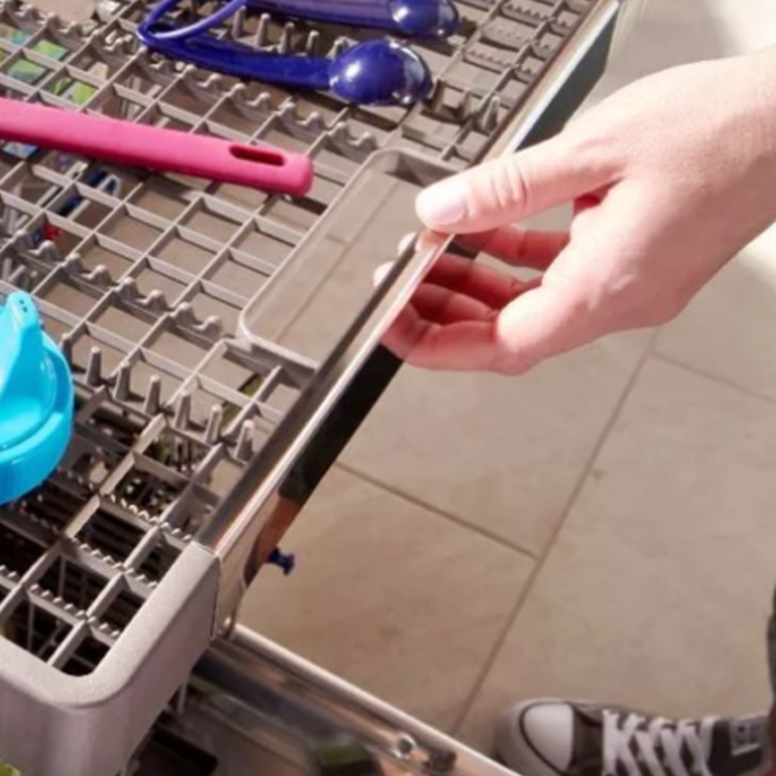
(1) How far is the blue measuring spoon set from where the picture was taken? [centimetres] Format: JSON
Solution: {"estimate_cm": 91.4}
